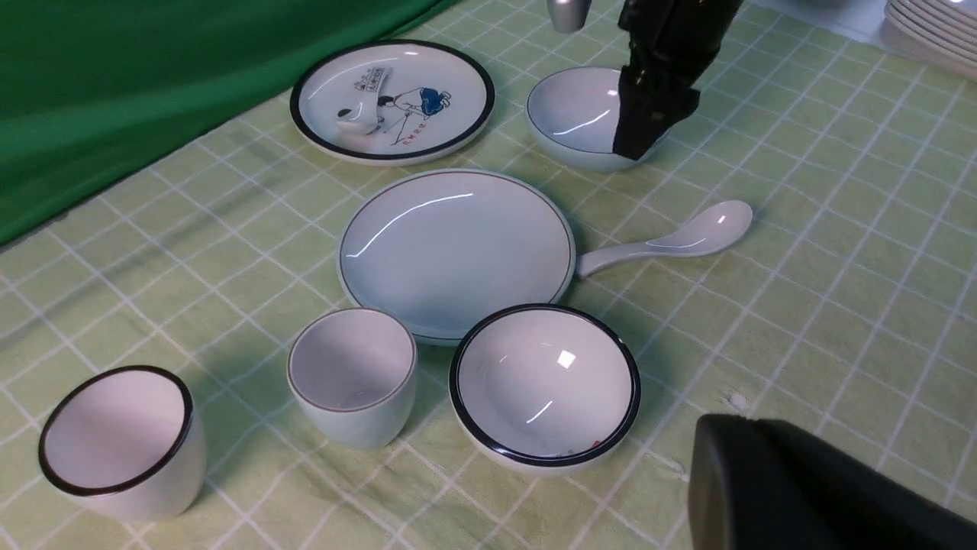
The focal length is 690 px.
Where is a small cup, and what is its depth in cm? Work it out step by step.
Location: (354, 350)
Edges: (348, 446), (354, 309)
Span in the image = sqrt((354 - 348)**2 + (446 - 309)**2) = 137 px
Real span ~ 8.0 cm
Depth = focal length * real span / span in the image = 690 * 8.0 / 137 = 40.3 cm
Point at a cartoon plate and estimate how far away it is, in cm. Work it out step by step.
Location: (432, 94)
Edges: (291, 103), (493, 103)
Span in the image = 493 - 291 = 202 px
Real span ~ 18.5 cm
Depth = focal length * real span / span in the image = 690 * 18.5 / 202 = 63.2 cm
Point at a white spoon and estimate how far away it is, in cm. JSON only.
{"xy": [714, 230], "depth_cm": 53.2}
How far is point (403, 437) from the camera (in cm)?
43.9
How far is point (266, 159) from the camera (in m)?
0.610
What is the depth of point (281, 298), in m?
0.511
